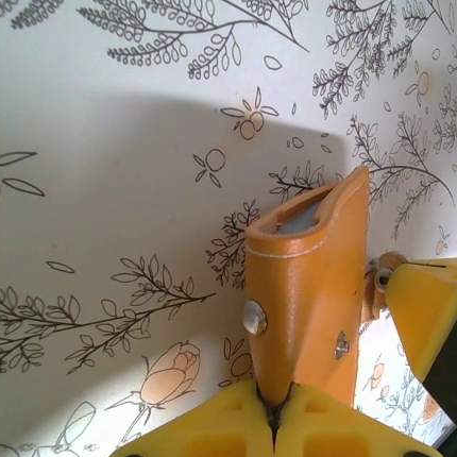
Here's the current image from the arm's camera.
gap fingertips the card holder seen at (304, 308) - 2.8 cm
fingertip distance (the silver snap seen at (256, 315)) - 2.9 cm
